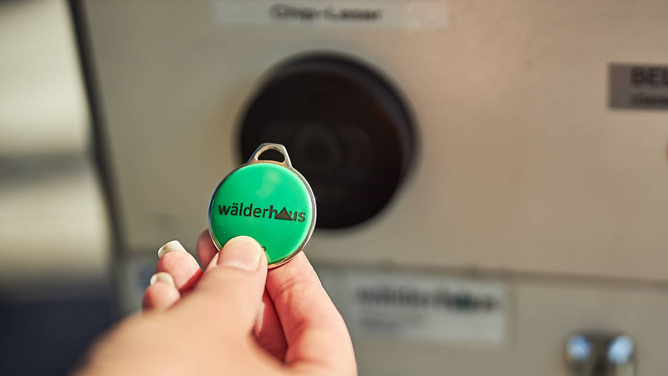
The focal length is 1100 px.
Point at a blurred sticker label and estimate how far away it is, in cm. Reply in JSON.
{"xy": [426, 309], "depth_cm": 45.8}
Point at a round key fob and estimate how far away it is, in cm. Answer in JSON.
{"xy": [264, 205], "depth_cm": 35.3}
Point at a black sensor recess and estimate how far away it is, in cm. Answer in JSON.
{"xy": [334, 133], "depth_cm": 41.4}
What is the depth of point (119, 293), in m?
0.493
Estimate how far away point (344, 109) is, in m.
0.412
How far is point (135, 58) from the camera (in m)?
0.445
